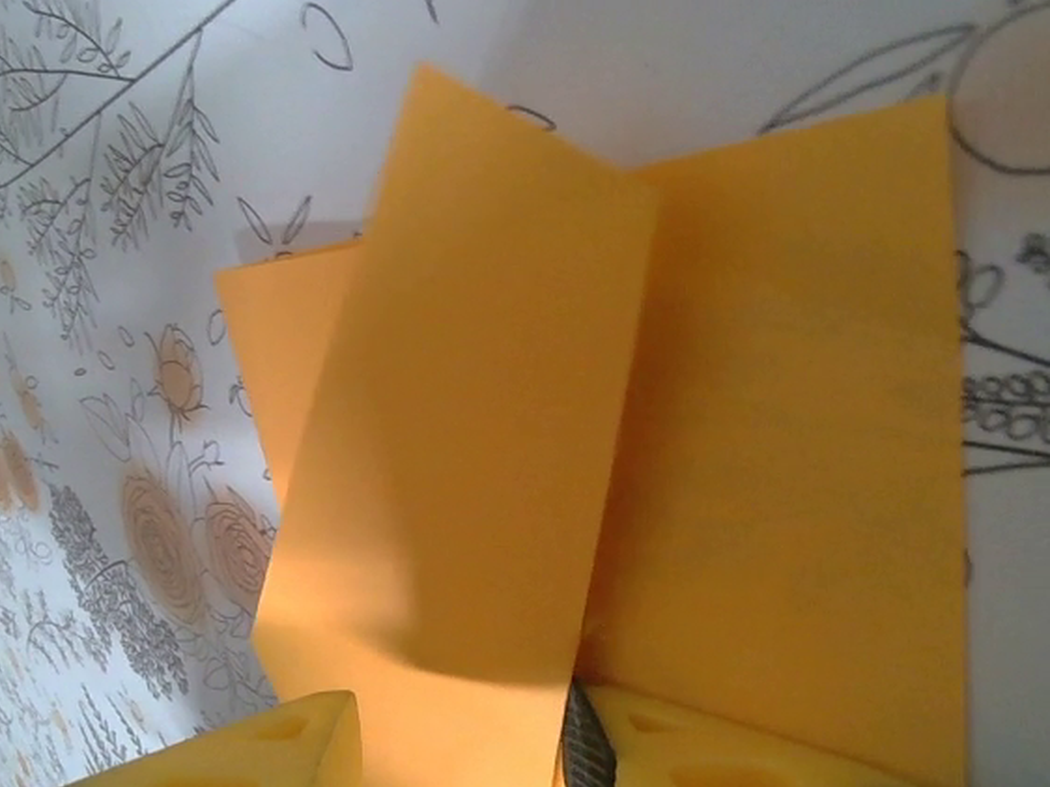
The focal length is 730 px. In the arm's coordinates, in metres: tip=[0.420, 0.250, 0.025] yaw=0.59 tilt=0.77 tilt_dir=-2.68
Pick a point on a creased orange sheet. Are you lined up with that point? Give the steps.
Creased orange sheet: at (434, 565)
Going straight down, the gripper lands at: (505, 691)
Error right in the picture ≈ -0.011 m
Error up in the picture ≈ 0.016 m
Picture right, in the arm's axes = (cos(yaw), sin(yaw)) = (cos(0.59), sin(0.59)) = (0.831, 0.556)
Picture up, in the arm's axes = (-sin(yaw), cos(yaw)) = (-0.556, 0.831)
Move = error right × picture right + error up × picture up = -0.011 × (0.831, 0.556) + 0.016 × (-0.556, 0.831) = (-0.018, 0.007) m
Goal = tip + move = (0.420, 0.250) + (-0.018, 0.007) = (0.402, 0.257) m
Length of the move = √((-0.018)² + 0.007²) = 0.019 m
Lined up (within 0.02 m)? 0.019 < 0.02, so yes
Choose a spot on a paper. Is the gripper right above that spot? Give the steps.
Paper: at (778, 584)
Going straight down, the gripper lands at: (505, 691)
Error right in the picture ≈ 0.032 m
Error up in the picture ≈ 0.028 m
Picture right, in the arm's axes = (cos(yaw), sin(yaw)) = (cos(0.59), sin(0.59)) = (0.831, 0.556)
Picture up, in the arm's axes = (-sin(yaw), cos(yaw)) = (-0.556, 0.831)
Move = error right × picture right + error up × picture up = 0.032 × (0.831, 0.556) + 0.028 × (-0.556, 0.831) = (0.011, 0.041) m
Goal = tip + move = (0.420, 0.250) + (0.011, 0.041) = (0.431, 0.291) m
Length of the move = √(0.011² + 0.041²) = 0.042 m
Lined up (within 0.02 m)? 0.042 ≥ 0.02, so no
